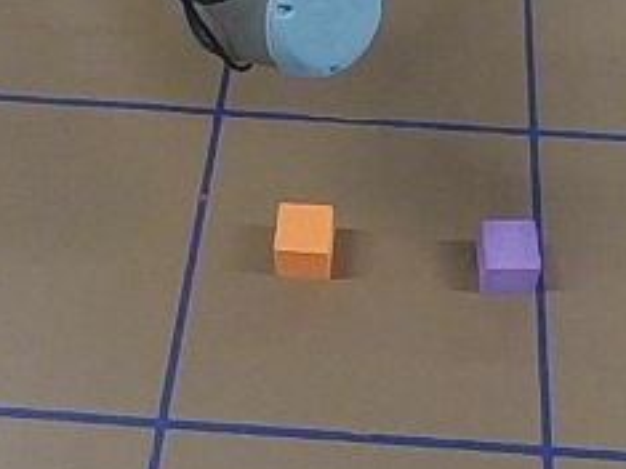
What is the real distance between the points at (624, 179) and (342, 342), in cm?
40.2
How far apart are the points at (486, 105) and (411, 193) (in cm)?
16.8
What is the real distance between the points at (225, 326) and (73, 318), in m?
0.17
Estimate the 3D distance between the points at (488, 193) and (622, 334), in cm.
22.5
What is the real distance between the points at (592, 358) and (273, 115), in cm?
48.4
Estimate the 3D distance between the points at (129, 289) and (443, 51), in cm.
51.0
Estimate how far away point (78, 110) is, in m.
1.25
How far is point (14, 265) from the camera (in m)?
1.12
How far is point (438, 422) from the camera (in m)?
1.02
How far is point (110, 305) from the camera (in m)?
1.09
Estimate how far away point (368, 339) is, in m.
1.07
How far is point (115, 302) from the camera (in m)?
1.10
